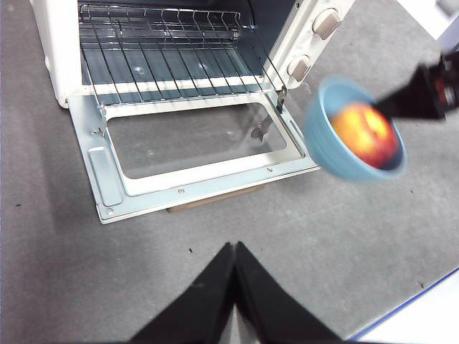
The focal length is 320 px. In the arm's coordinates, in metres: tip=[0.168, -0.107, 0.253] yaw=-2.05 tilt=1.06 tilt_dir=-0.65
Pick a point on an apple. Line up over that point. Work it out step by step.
Apple: at (362, 128)
Where the gripper would land: below the image
Offset right in the image ~ 0.179 m
Offset up in the image ~ 0.215 m
Image right, in the arm's axes = (cos(yaw), sin(yaw)) = (cos(-2.05), sin(-2.05)) = (-0.461, -0.887)
Image up, in the arm's axes = (-sin(yaw), cos(yaw)) = (0.887, -0.461)
Move = offset right * image right + offset up * image up = 0.179 * (-0.461, -0.887) + 0.215 * (0.887, -0.461) = (0.108, -0.258) m
Goal = tip + move = (0.168, -0.107) + (0.108, -0.258) = (0.276, -0.365) m
Distance to move = sqrt(0.108**2 + (-0.258)**2) = 0.280 m
Already lined up (within 0.02 m)? 0.280 >= 0.02, so no
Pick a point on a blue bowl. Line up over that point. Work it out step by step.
Blue bowl: at (338, 91)
Where the gripper would land: below the image
Offset right in the image ~ 0.161 m
Offset up in the image ~ 0.273 m
Image right, in the arm's axes = (cos(yaw), sin(yaw)) = (cos(-2.05), sin(-2.05)) = (-0.461, -0.887)
Image up, in the arm's axes = (-sin(yaw), cos(yaw)) = (0.887, -0.461)
Move = offset right * image right + offset up * image up = 0.161 * (-0.461, -0.887) + 0.273 * (0.887, -0.461) = (0.168, -0.269) m
Goal = tip + move = (0.168, -0.107) + (0.168, -0.269) = (0.336, -0.376) m
Distance to move = sqrt(0.168**2 + (-0.269)**2) = 0.317 m
Already lined up (within 0.02 m)? 0.317 >= 0.02, so no
